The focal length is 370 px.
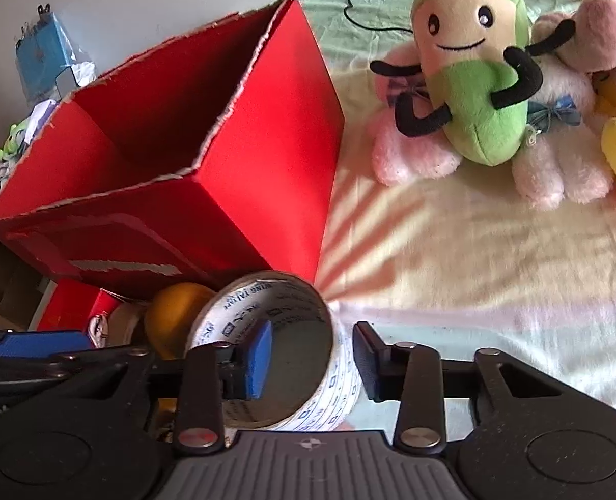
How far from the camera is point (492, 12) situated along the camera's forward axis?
16.7 centimetres

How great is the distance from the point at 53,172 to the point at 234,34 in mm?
245

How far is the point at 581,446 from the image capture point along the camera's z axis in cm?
4.5

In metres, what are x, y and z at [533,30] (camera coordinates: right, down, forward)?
(0.147, -0.141, 0.185)

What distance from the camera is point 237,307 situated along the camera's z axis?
8.08 inches

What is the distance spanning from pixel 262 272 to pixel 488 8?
197mm

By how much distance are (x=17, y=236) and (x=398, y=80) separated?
0.33m

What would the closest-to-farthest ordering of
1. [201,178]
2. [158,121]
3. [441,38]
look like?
[201,178]
[441,38]
[158,121]

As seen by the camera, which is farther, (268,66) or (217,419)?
(268,66)

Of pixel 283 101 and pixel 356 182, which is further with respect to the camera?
pixel 356 182

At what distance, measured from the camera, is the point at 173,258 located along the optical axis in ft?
0.70

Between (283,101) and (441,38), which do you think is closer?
(441,38)

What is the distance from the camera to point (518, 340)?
183mm

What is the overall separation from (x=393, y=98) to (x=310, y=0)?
1.488 ft

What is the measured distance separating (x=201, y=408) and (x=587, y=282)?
218 millimetres

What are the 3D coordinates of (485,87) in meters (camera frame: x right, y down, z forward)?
(0.099, -0.089, 0.181)

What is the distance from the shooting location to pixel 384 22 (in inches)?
16.86

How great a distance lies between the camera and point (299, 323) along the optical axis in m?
0.22

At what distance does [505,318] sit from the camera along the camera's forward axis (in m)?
0.19

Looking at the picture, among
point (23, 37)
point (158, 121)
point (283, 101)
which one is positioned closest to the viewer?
point (283, 101)

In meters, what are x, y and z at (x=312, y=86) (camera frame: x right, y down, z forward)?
(0.003, -0.122, 0.265)

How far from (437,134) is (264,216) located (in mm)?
124

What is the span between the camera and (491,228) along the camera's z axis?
22.6cm
